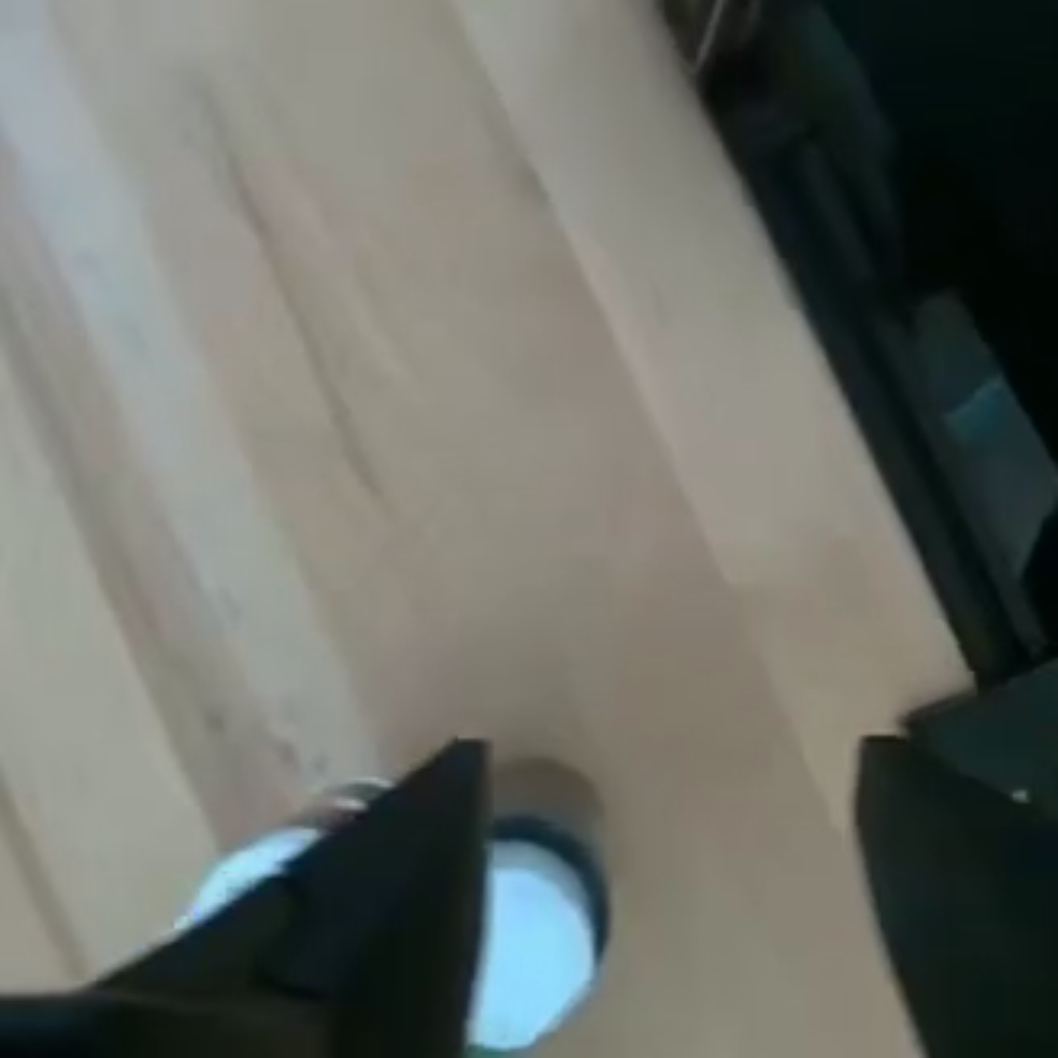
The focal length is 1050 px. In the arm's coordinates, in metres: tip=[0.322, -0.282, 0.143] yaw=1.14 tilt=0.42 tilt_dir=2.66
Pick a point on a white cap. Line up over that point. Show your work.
White cap: pixel (511, 937)
Where the gripper would land: (600, 715)
Offset right in the image ~ -0.018 m
Offset up in the image ~ -0.028 m
Image right, in the arm's axes = (cos(yaw), sin(yaw)) = (cos(1.14), sin(1.14)) = (0.418, 0.909)
Image up, in the arm's axes = (-sin(yaw), cos(yaw)) = (-0.909, 0.418)
Move = offset right * image right + offset up * image up = -0.018 * (0.418, 0.909) + (-0.028) * (-0.909, 0.418) = (0.018, -0.028) m
New position = tip + move = (0.322, -0.282) + (0.018, -0.028) = (0.340, -0.310) m
Length of the move = sqrt(0.018**2 + (-0.028)**2) = 0.033 m
Lined up to begin with (within 0.02 m)? 0.033 >= 0.02, so no
